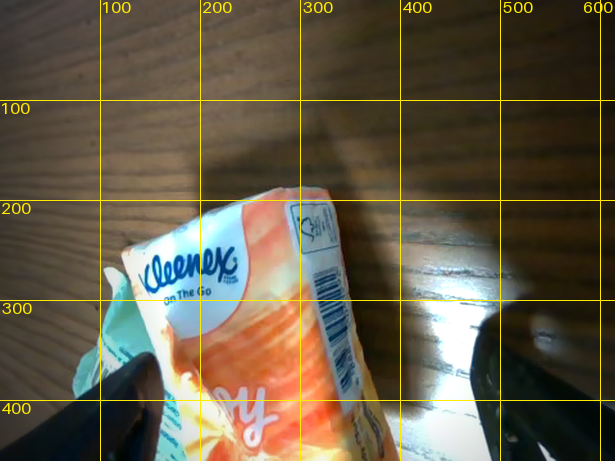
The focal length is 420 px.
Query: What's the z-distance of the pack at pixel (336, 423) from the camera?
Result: The pack at pixel (336, 423) sits about 81 mm away.
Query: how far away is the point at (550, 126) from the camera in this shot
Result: Looks like 76 mm.
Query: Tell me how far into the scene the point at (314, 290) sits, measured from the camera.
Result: Close to 82 mm.
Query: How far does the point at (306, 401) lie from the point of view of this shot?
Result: Roughly 80 mm.
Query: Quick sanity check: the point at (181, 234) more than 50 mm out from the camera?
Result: yes
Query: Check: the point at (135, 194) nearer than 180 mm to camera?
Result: yes
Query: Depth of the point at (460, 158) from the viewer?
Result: About 85 mm from the camera.
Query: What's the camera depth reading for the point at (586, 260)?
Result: Maybe 78 mm.
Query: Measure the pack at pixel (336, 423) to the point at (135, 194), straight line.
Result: It's about 101 mm.
